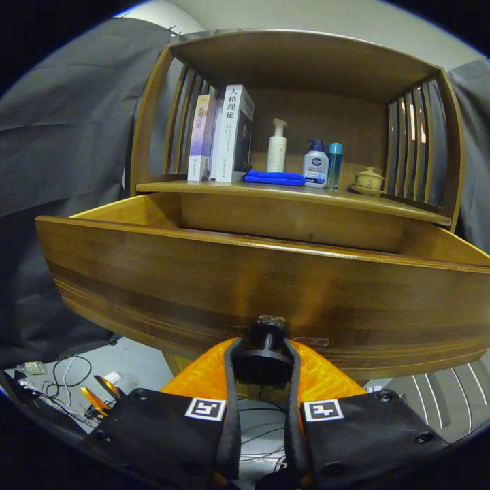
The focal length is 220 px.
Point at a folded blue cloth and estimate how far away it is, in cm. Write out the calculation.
Position in the image: (275, 178)
Endpoints: (244, 176), (306, 180)
Apparent size = sqrt((306 - 244)^2 + (180 - 176)^2) = 62 px
Actual size: about 13.5 cm
Distance = focal length * actual size / apparent size = 220 * 13.5 / 62 = 47.9 cm
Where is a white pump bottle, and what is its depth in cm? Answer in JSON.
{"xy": [276, 146], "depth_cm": 49.9}
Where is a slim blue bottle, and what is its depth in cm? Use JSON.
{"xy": [335, 163], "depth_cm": 49.7}
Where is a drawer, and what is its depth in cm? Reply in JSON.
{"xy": [277, 286], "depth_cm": 12.5}
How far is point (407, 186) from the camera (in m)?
0.427
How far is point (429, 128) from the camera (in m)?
0.292
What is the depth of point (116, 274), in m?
0.139
